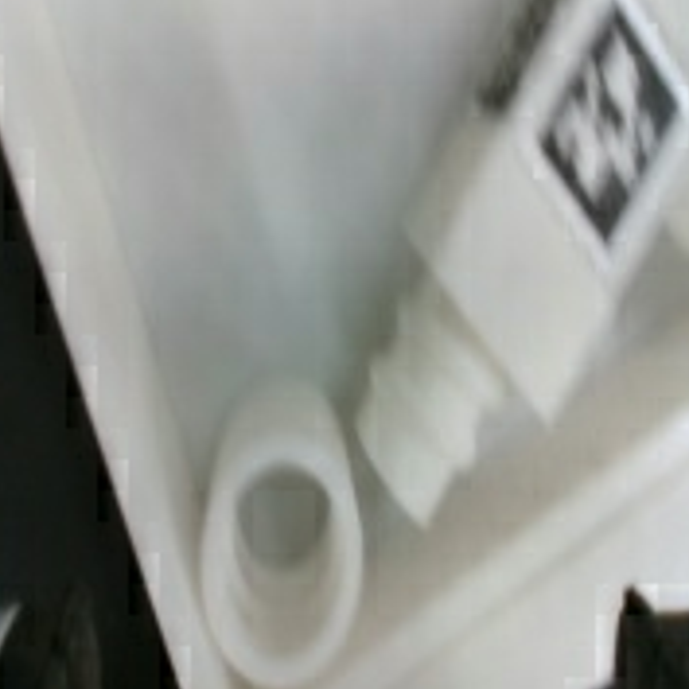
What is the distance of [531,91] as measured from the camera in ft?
0.38

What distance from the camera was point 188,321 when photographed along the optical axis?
14.0 centimetres

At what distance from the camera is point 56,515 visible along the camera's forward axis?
0.474 ft

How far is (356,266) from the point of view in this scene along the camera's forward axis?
142mm

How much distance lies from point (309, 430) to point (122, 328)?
1.62 inches

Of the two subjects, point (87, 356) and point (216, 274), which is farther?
point (216, 274)

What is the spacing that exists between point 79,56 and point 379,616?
0.316 feet

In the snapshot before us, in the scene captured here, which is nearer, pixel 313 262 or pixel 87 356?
pixel 87 356

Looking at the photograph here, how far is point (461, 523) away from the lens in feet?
0.49

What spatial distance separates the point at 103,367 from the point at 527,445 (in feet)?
0.33

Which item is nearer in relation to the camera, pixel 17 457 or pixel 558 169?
pixel 558 169

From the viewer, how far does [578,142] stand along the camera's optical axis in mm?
121

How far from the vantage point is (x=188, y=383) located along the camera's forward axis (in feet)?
0.47

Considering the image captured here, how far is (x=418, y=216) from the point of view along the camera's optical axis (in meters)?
0.14

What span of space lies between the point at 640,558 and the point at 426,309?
0.179 ft

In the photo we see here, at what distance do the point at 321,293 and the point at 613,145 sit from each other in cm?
6.3

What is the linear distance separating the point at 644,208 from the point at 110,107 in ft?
0.36

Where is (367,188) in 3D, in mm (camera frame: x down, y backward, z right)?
(-20, -140, 5)

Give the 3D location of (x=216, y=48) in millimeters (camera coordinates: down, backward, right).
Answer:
(-36, -132, -28)

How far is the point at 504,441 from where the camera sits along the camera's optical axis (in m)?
0.15

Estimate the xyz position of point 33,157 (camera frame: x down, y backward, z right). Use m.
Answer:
(-0.019, -0.109, -0.056)
